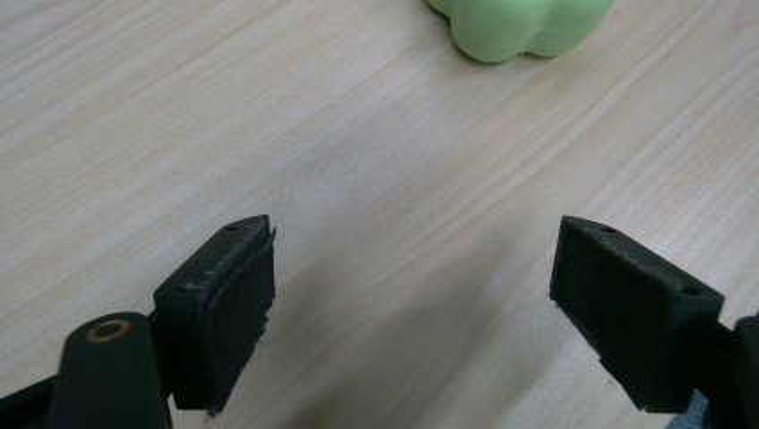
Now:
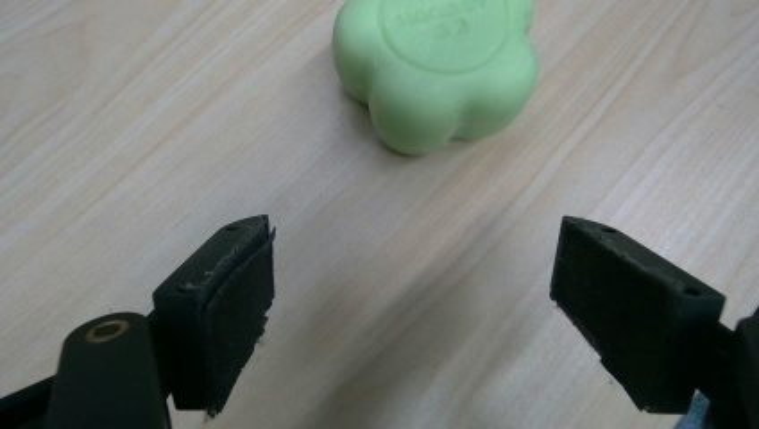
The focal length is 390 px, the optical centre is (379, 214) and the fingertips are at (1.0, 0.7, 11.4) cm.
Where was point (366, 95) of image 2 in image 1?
[450, 5]
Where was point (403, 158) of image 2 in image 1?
[475, 65]
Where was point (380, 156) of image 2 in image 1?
[453, 61]
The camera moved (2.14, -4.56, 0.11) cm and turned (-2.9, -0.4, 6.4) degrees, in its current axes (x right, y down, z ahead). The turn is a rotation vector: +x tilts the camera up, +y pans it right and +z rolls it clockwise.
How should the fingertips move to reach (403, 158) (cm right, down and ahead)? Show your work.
Match in image 1: (475, 65)
Lens distortion: small
Without the rotation = (475, 65) rotated by (2.9, 0.4, -6.4) degrees = (461, 31)
Disparity in y = 31 - 158 = -127 px
Pixels from centre = 31 - 214 = -183 px
Depth = (focal length · move down - pixels from centre · move ahead) / disparity = (390 · (-4.56) - (-183) · 0.11) / (-127) = (-1778.4 - (-20.13)) / (-127) = -1758.27 / (-127) = 13.8 cm
Right of the camera = (x - centre x) · depth / focal length = (403 - 379) · 13.8 / 390 = 0.8 cm
Down from the camera = (y - centre y) · depth / focal length = (158 - 214) · 13.8 / 390 = -2.0 cm
Offset = (right, down, depth) - fingertips = (0.8, -2.0, 13.8) - (1.0, 0.7, 11.4) = (-0.2, -2.7, 2.4) cm
If I closed now, would that point be between the fingertips? no
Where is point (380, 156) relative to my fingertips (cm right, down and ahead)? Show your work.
Match in image 1: (453, 61)
Lens distortion: small
Without the rotation = (453, 61) rotated by (2.9, 0.4, -6.4) degrees = (438, 30)
Disparity in y = 30 - 156 = -126 px
Pixels from centre = 30 - 214 = -184 px
Depth = (focal length · move down - pixels from centre · move ahead) / disparity = (390 · (-4.56) - (-184) · 0.11) / (-126) = (-1778.4 - (-20.24)) / (-126) = -1758.16 / (-126) = 14.0 cm
Right of the camera = (x - centre x) · depth / focal length = (380 - 379) · 14.0 / 390 = 0.0 cm
Down from the camera = (y - centre y) · depth / focal length = (156 - 214) · 14.0 / 390 = -2.1 cm
Offset = (right, down, depth) - fingertips = (0.0, -2.1, 14.0) - (1.0, 0.7, 11.4) = (-1.0, -2.8, 2.6) cm
If I closed now, would that point be between the fingertips? no
